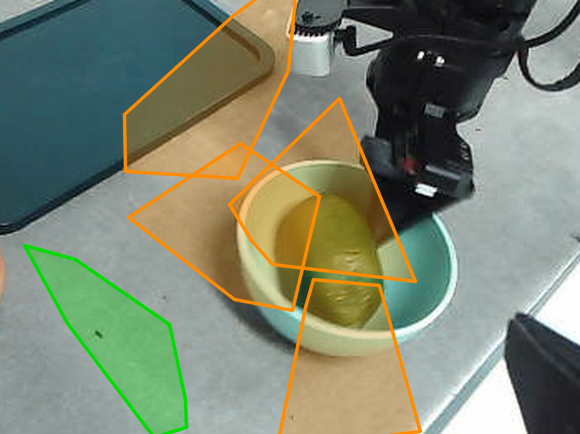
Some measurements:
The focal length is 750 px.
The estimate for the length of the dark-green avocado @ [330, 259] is 7.6 cm.
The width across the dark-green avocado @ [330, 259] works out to 4.5 cm.
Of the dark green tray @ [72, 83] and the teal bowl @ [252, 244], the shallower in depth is the teal bowl.
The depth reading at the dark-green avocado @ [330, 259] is 40.8 cm.
